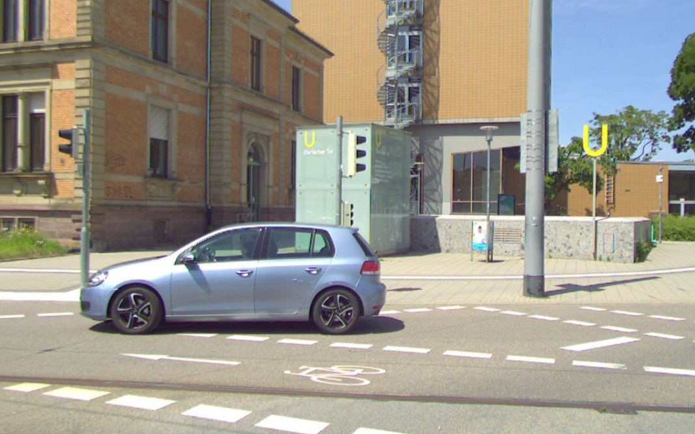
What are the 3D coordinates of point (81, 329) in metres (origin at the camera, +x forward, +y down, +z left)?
(8.70, 1.44, 3.54)

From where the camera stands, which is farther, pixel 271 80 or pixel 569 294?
pixel 271 80

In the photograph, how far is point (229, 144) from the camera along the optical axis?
27.8 m

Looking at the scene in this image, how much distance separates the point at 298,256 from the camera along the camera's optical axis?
9746 mm

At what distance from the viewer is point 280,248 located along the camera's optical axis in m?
9.50

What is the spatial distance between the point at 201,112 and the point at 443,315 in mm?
19233

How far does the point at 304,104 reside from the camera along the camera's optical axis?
1468 inches

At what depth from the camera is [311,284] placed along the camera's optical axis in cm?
846

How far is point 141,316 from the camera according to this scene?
8255 mm

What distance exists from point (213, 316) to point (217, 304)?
0.15m

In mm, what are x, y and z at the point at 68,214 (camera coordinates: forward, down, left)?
(21232, -75, 9062)

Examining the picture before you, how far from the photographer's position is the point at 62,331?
28.2 feet

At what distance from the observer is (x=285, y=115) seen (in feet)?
114

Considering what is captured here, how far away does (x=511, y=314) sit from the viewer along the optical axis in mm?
10558

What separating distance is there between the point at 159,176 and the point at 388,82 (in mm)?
22443

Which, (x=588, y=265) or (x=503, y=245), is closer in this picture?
(x=588, y=265)

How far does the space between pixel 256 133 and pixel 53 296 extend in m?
18.1

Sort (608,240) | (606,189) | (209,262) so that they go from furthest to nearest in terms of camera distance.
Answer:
(606,189) > (608,240) > (209,262)

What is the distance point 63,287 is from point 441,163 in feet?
114

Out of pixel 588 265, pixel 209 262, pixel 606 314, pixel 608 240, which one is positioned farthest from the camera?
pixel 608 240

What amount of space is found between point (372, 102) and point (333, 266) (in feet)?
129

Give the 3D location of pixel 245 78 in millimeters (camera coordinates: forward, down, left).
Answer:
(28888, -5976, 4539)

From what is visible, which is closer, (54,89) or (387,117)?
(54,89)
